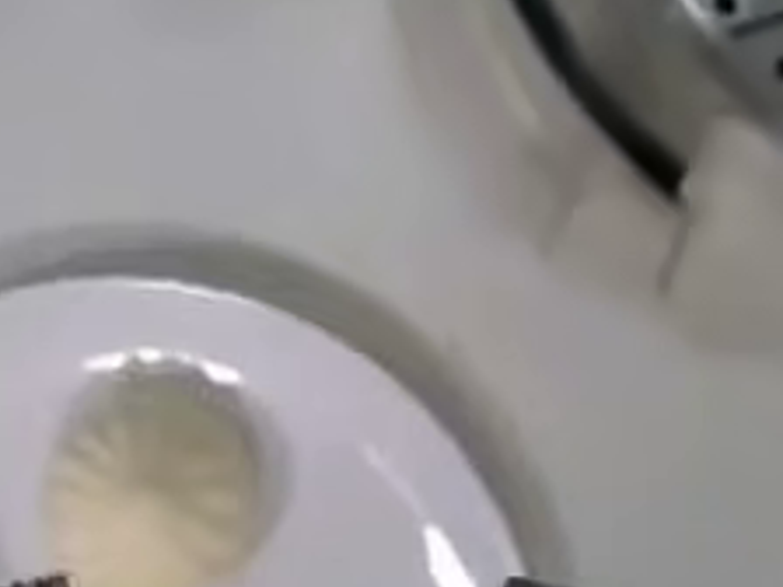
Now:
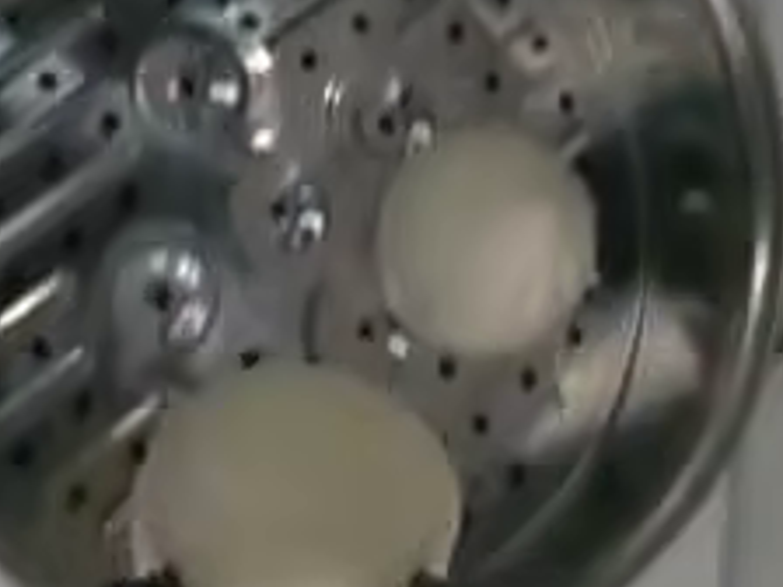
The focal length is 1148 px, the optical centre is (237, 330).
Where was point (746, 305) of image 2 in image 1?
out of view
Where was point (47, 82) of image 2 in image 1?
out of view
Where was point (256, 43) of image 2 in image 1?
out of view
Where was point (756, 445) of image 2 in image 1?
out of view
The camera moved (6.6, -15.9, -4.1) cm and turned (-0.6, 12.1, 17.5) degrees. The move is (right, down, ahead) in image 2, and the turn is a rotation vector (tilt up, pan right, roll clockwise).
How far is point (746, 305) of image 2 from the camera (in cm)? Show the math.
In image 1: out of view, so can't triangulate
Estimated depth ~ 36.0 cm
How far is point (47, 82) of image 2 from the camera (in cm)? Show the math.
In image 1: out of view, so can't triangulate
Estimated depth ~ 37.8 cm
